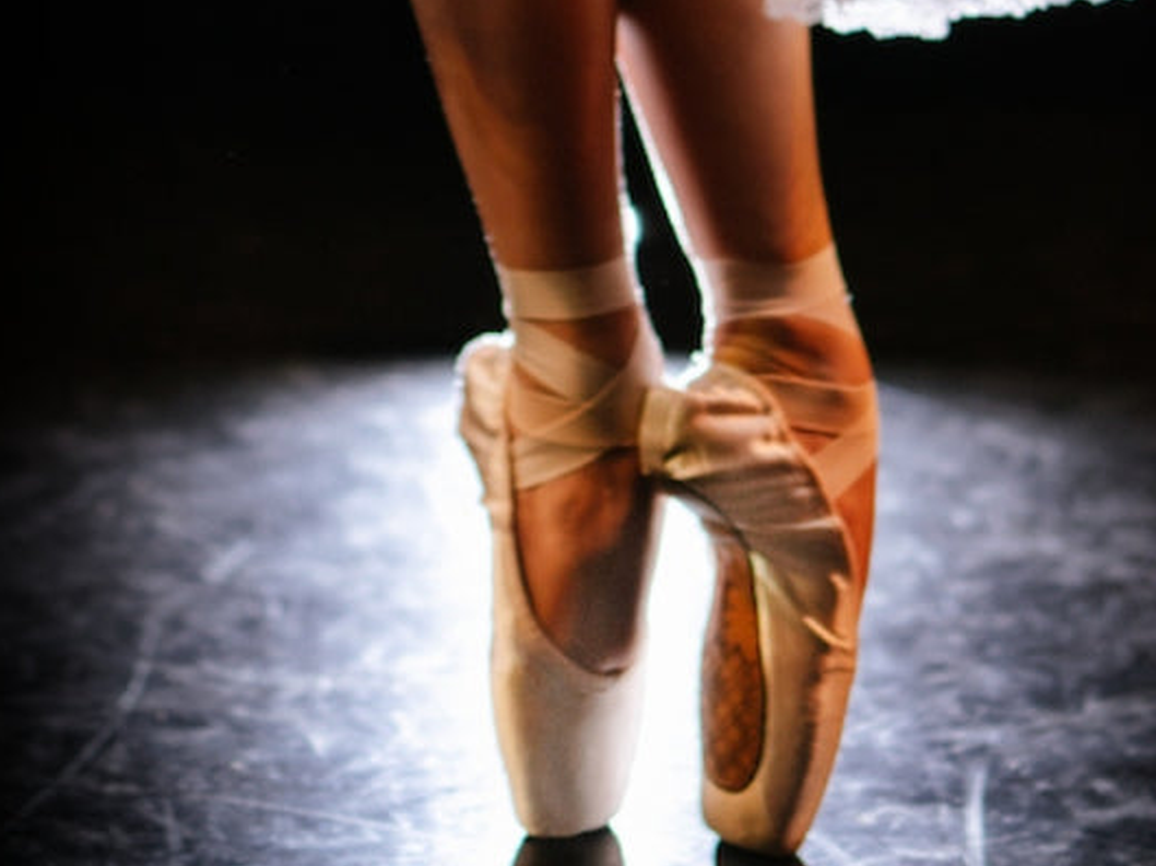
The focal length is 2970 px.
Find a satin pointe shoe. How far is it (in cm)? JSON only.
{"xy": [768, 558], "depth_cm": 130.4}
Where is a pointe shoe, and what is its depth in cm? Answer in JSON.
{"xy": [523, 659], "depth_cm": 130.9}
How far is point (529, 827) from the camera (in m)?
1.325
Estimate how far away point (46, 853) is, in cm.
127.5
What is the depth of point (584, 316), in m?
1.302
